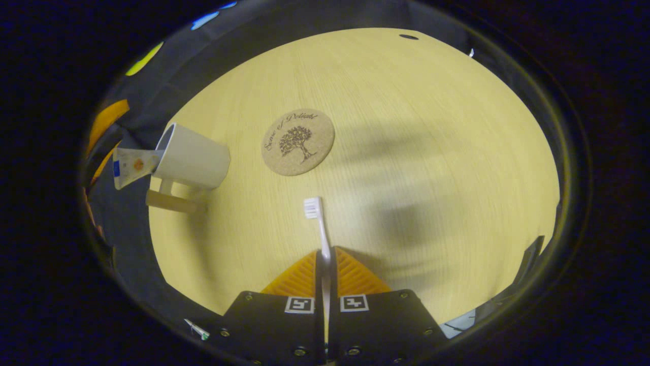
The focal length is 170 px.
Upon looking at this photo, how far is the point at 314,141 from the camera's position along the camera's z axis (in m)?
0.173

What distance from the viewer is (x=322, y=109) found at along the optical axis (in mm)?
186

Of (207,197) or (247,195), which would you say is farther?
(207,197)

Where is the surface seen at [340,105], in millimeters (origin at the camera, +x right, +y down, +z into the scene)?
(19, -116, 180)

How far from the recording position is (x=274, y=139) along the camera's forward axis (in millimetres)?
191

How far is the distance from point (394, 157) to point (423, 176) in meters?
0.036

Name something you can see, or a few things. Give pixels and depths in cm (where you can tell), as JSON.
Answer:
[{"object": "toothpaste tube", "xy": [131, 164]}, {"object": "round cork coaster", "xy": [298, 142], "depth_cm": 17.8}, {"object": "white cup", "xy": [192, 157], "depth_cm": 14.4}, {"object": "white toothbrush", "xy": [317, 208], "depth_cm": 15.4}, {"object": "wooden table", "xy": [431, 153], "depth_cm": 13.8}]

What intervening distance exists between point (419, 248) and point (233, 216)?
0.221m

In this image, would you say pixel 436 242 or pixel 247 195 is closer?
pixel 436 242

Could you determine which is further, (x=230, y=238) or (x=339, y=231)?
(x=230, y=238)

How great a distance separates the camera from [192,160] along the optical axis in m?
0.146

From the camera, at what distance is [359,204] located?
5.89 inches

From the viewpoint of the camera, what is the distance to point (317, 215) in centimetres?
15.3

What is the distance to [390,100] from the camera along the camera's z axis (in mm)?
162

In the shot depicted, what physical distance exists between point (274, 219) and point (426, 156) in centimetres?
17.9

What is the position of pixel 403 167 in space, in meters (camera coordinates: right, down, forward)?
(0.076, -0.022, 0.144)

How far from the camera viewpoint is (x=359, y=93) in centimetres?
17.6

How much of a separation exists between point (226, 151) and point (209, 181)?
5.7 cm
